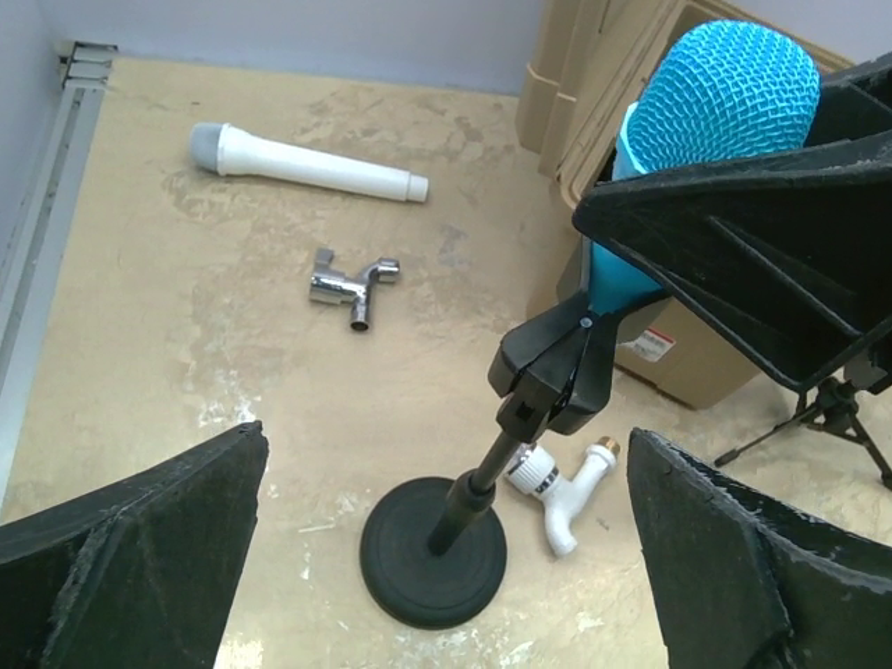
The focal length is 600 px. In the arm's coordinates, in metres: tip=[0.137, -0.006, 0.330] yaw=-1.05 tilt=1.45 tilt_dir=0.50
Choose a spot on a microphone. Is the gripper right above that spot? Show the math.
Microphone: pixel (717, 87)
Where the gripper would land: (366, 636)
Gap right in the image ~ 0.053 m
Gap up in the image ~ 0.068 m
Image right, in the arm's axes = (cos(yaw), sin(yaw)) = (cos(-1.05), sin(-1.05)) = (0.498, -0.867)
Image up, in the arm's axes = (-sin(yaw), cos(yaw)) = (0.867, 0.498)
Move = gap right * image right + gap up * image up = 0.053 * (0.498, -0.867) + 0.068 * (0.867, 0.498) = (0.085, -0.012) m
Target = tip + move = (0.137, -0.006) + (0.085, -0.012) = (0.222, -0.018) m
Distance to move = sqrt(0.085**2 + (-0.012)**2) = 0.086 m
Lined up (within 0.02 m)? 0.086 >= 0.02, so no
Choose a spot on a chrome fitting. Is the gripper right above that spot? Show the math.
Chrome fitting: pixel (356, 283)
Where the gripper would land: (366, 636)
Gap right in the image ~ -0.041 m
Gap up in the image ~ 0.282 m
Image right, in the arm's axes = (cos(yaw), sin(yaw)) = (cos(-1.05), sin(-1.05)) = (0.498, -0.867)
Image up, in the arm's axes = (-sin(yaw), cos(yaw)) = (0.867, 0.498)
Move = gap right * image right + gap up * image up = -0.041 * (0.498, -0.867) + 0.282 * (0.867, 0.498) = (0.224, 0.176) m
Target = tip + move = (0.137, -0.006) + (0.224, 0.176) = (0.361, 0.170) m
Distance to move = sqrt(0.224**2 + 0.176**2) = 0.285 m
Lined up (within 0.02 m)? 0.285 >= 0.02, so no
